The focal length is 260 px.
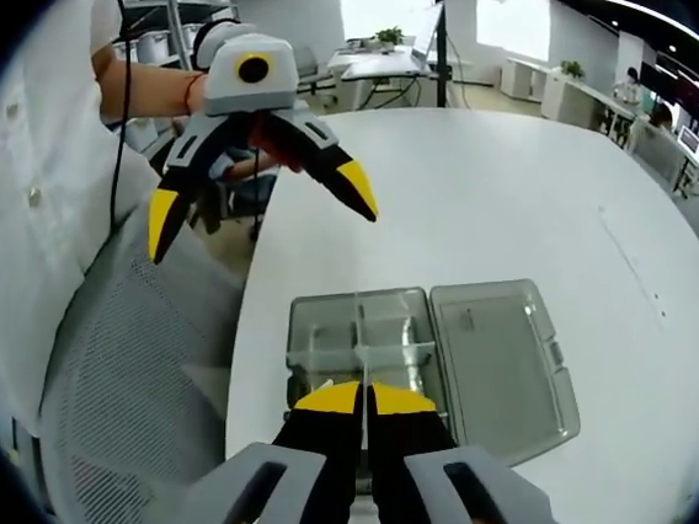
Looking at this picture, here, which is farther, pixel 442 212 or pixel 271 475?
pixel 442 212

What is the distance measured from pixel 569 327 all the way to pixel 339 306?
253 millimetres

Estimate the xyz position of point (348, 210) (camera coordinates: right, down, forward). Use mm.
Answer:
(-1, -72, 364)

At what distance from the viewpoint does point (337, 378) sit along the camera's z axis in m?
0.217

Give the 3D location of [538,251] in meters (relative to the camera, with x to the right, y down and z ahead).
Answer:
(0.245, -0.015, 0.274)

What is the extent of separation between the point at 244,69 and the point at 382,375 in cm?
27.5

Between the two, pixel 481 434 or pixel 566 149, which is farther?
pixel 566 149

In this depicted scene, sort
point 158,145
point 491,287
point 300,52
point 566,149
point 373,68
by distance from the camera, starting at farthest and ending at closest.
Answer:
point 300,52 > point 158,145 > point 373,68 > point 566,149 > point 491,287

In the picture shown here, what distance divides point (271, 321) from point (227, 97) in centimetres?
22.0

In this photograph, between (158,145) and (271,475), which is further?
(158,145)

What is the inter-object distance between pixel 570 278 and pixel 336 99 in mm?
3674

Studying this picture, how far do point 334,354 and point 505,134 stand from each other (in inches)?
25.02

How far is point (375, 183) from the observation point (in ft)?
1.311

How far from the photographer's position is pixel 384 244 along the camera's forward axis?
1.033ft

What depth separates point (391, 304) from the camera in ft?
0.738

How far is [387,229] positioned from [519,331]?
203 mm

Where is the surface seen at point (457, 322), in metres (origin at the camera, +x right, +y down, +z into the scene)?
(0.093, 0.053, 0.208)

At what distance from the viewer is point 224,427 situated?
210 mm

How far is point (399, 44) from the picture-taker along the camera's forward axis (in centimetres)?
247.1

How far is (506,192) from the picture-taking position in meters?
0.356

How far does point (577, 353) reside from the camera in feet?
0.600

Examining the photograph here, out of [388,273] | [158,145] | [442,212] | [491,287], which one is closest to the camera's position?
[491,287]

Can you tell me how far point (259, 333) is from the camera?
0.258m
